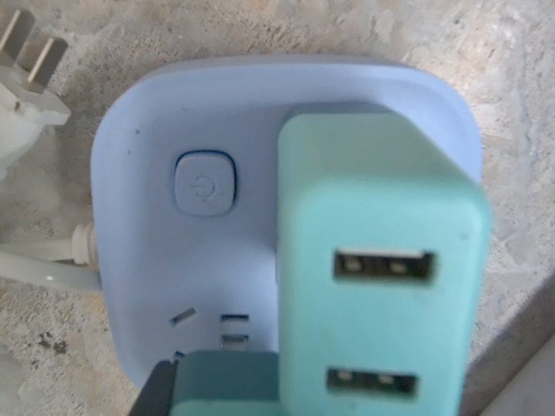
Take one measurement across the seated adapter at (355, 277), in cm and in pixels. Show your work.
Real size ≈ 2.5 cm
Opposite edges: (278, 277), (481, 277)
Size in the image = 481 - 278 = 203 px
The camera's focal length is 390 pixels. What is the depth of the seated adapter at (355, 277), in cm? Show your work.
Depth = focal length · real size / size in the image = 390 · 2.5 / 203 = 4.8 cm
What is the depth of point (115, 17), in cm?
11.5
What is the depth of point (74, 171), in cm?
12.9
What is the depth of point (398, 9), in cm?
11.2
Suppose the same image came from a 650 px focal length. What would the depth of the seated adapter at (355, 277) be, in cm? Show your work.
Depth = focal length · real size / size in the image = 650 · 2.5 / 203 = 8.0 cm
